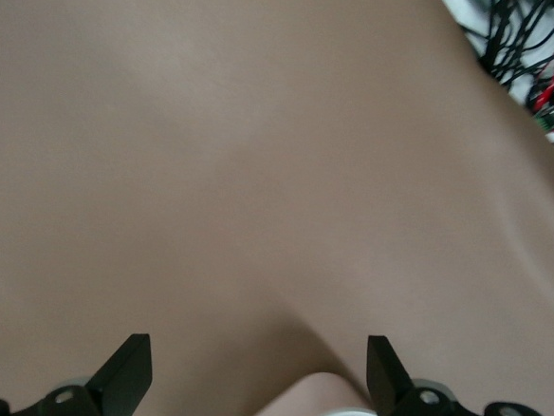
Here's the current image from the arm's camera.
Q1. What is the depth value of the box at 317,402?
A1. 15.8 in.

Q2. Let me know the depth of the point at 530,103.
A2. 19.2 in.

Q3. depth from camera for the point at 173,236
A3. 18.8 in.

